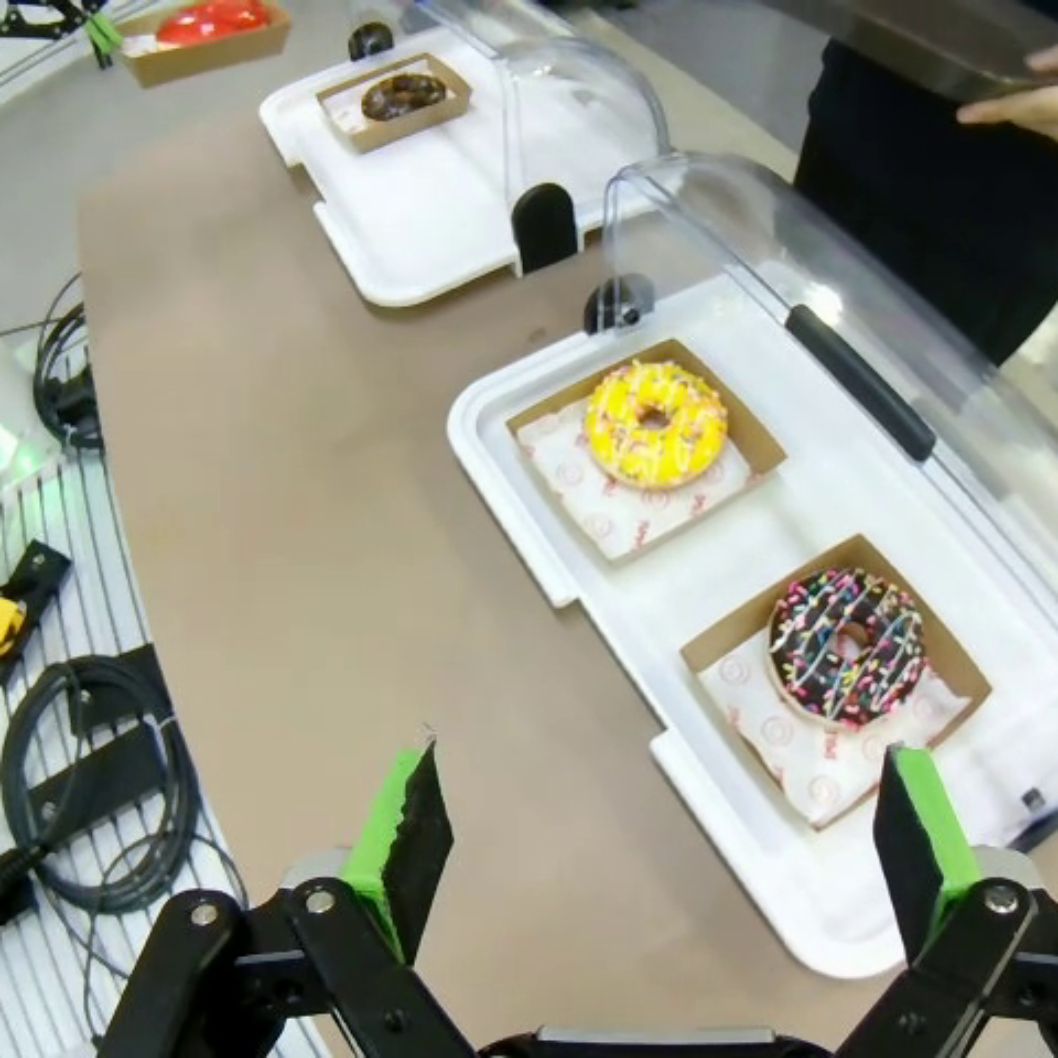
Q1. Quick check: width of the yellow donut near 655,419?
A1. Approximately 94 mm

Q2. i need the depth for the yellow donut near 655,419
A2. Approximately 526 mm

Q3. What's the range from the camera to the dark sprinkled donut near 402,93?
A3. Approximately 731 mm

